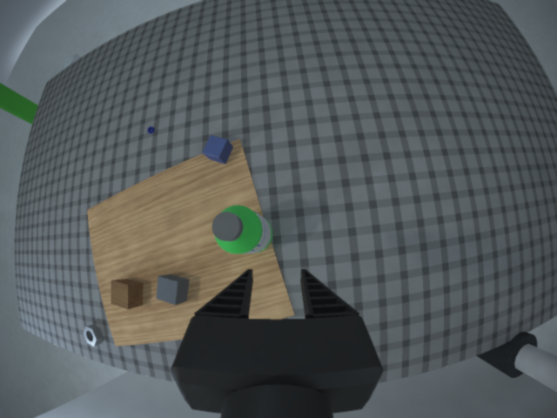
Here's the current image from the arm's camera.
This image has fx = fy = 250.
Estimate the distance from the camera to the nut seen at <96, 333>. Round it.
14 in from the camera.
Give me the depth of the bottle seen at <241, 231>. Round it.
It's roughly 10 in from the lens.
Based on this photo, what's the distance between the bottle seen at <241, 231> and the nut seen at <96, 333>? Round it.
Approximately 16 in.
The spot at pixel <171, 94> — depth? Round it.
It's about 17 in away.
